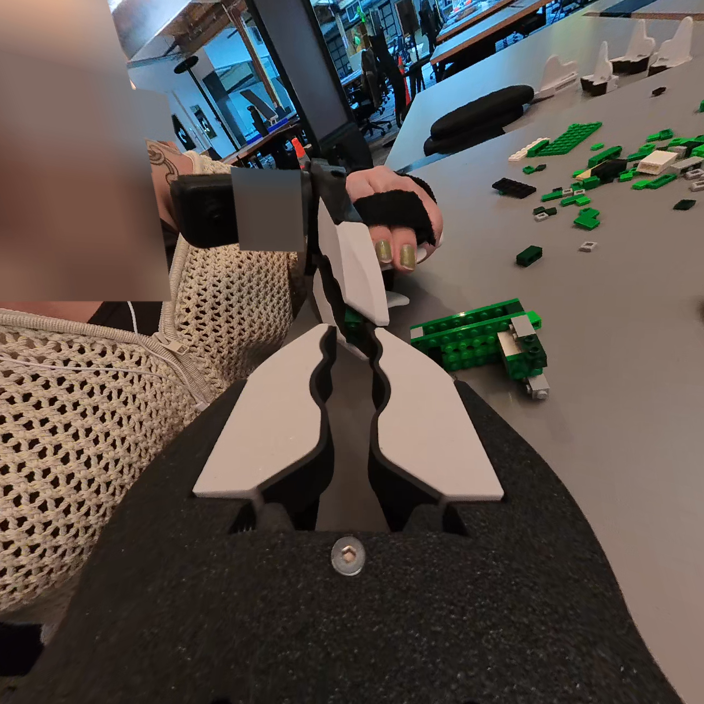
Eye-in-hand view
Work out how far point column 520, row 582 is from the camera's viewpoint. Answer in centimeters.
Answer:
4.7 cm.
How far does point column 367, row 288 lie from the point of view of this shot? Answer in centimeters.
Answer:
13.5 cm.
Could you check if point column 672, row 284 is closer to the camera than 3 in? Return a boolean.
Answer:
False
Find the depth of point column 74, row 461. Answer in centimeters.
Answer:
16.6 cm.
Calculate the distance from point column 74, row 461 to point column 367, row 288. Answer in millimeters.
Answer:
190 mm.
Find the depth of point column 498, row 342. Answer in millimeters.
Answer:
172 mm.
